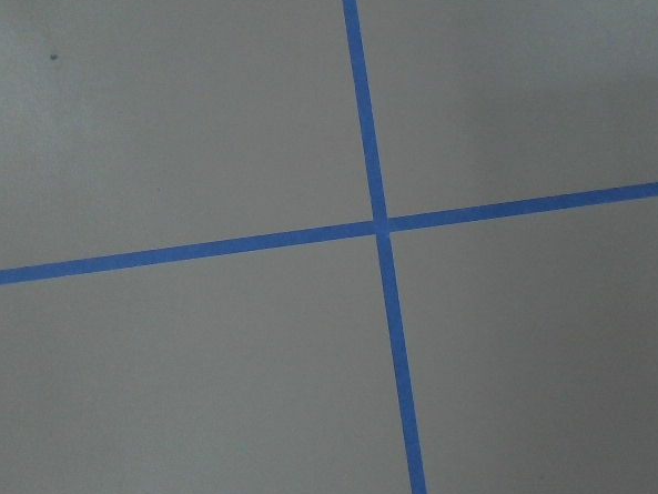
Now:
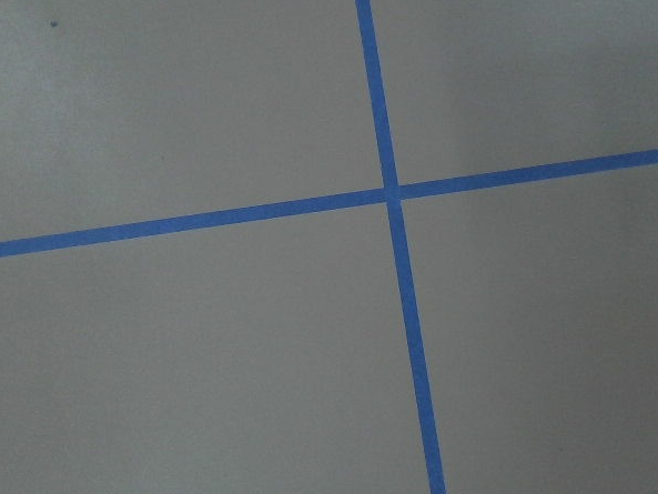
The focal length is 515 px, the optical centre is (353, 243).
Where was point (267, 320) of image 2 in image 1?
[259, 348]
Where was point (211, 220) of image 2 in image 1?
[205, 250]
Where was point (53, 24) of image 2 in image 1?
[53, 58]
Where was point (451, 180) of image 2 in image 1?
[438, 213]
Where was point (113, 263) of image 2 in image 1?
[111, 291]
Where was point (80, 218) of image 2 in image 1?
[79, 247]
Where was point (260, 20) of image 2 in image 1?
[254, 54]
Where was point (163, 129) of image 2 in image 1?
[159, 161]
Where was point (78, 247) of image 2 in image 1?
[77, 275]
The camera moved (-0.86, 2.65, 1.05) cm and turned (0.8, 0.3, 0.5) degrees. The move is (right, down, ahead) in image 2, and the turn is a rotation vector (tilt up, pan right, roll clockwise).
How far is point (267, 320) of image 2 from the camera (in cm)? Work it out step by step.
In image 1: (259, 348)
Lens distortion: small
Corrected for the turn = (259, 348) rotated by (-0.8, -0.3, -0.5) degrees = (257, 356)
Parallax in y = 356 - 320 = 36 px
Pixels from centre = 356 - 243 = 113 px
Depth = (focal length × move down - pixels from centre × move ahead) / parallax = (515 × 2.65 - 113 × 1.05) / 36 = (1364.75 - 118.65) / 36 = 1246.1 / 36 = 34.6 cm
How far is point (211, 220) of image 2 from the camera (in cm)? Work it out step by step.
In image 1: (205, 250)
Lens distortion: small
Corrected for the turn = (205, 250) rotated by (-0.8, -0.3, -0.5) degrees = (202, 259)
Parallax in y = 259 - 220 = 39 px
Pixels from centre = 259 - 243 = 16 px
Depth = (focal length × move down - pixels from centre × move ahead) / parallax = (515 × 2.65 - 16 × 1.05) / 39 = (1364.75 - 16.8) / 39 = 1347.95 / 39 = 34.6 cm
